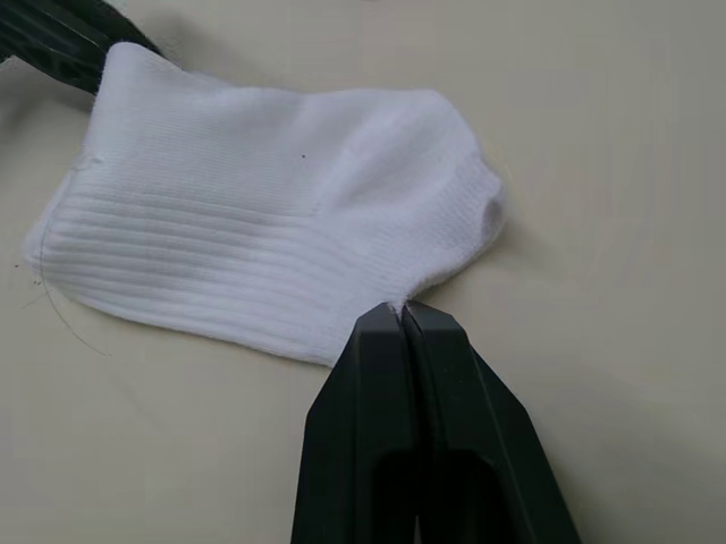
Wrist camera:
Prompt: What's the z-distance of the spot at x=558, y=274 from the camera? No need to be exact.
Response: 11 centimetres

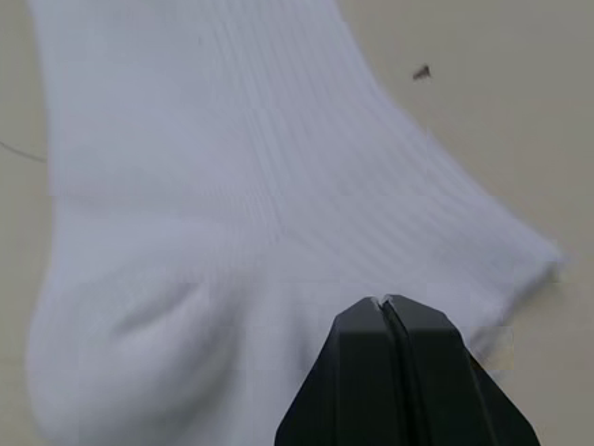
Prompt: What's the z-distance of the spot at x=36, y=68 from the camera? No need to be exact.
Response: 13 centimetres

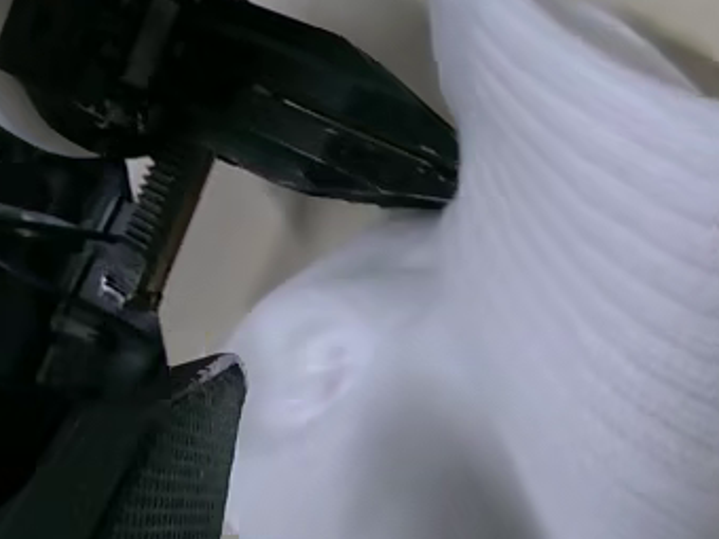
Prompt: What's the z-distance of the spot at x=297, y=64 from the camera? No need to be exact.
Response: 17 centimetres

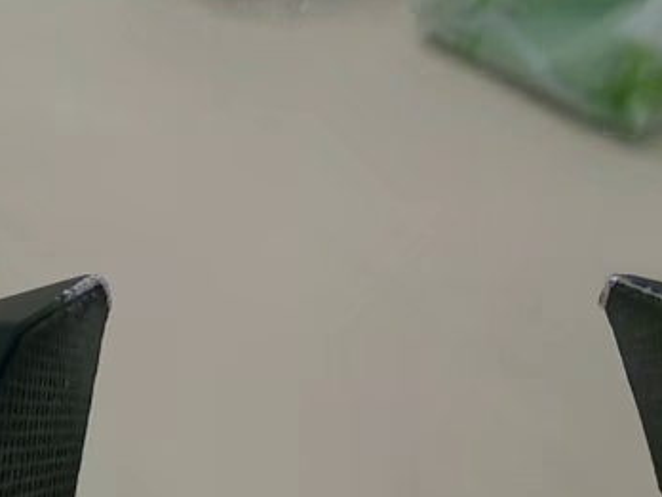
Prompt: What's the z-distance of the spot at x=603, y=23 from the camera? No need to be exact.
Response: 38 centimetres

